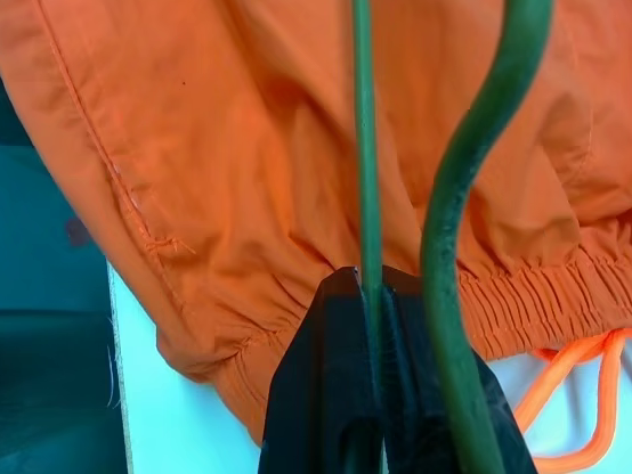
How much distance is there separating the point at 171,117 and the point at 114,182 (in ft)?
0.08

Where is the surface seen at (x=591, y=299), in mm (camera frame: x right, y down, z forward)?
(77, 17, 124)

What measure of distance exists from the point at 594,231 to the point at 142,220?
130 millimetres

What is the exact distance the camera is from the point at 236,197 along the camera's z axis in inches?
4.91

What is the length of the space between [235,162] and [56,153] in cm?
4.7

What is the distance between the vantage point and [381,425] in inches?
2.41

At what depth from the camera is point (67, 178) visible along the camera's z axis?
11.8 cm

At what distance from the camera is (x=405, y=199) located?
11.7 cm

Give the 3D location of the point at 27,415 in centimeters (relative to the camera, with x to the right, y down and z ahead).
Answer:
(-18.4, 11.4, 28.4)

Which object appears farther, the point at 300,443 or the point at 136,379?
the point at 136,379

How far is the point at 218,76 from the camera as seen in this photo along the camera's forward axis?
0.433 feet

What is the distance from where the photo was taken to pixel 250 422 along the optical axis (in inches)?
4.63

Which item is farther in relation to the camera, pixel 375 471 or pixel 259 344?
pixel 259 344

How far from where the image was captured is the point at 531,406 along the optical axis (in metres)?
0.12

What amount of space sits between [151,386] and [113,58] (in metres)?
0.10

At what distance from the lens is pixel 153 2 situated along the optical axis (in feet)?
0.42

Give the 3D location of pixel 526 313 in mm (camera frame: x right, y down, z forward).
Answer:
(57, 21, 122)

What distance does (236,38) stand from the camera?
13.1 cm

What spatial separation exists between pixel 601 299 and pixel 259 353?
0.316 feet

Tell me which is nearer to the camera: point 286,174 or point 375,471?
point 375,471
